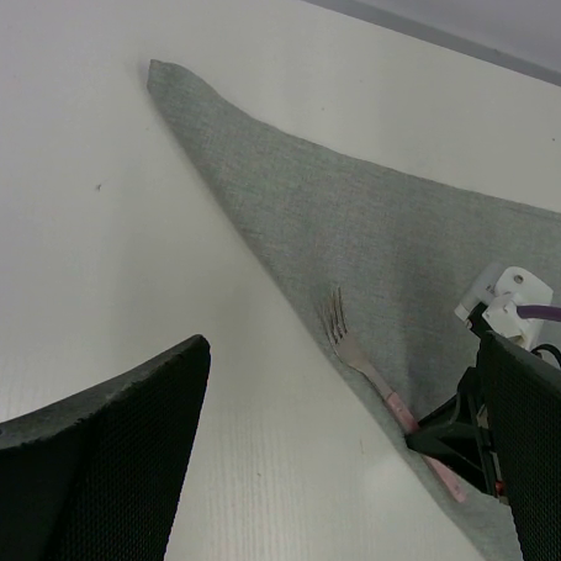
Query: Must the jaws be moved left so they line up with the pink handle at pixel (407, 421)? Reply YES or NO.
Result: NO.
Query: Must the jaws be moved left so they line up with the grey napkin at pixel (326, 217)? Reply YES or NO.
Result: YES.
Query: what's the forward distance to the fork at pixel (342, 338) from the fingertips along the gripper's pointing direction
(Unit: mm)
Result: About 132 millimeters.
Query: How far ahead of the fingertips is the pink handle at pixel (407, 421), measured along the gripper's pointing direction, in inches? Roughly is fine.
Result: About 3 inches.
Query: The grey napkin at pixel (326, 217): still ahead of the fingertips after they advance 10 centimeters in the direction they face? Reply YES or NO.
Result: YES.
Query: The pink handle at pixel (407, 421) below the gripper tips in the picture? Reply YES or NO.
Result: YES.
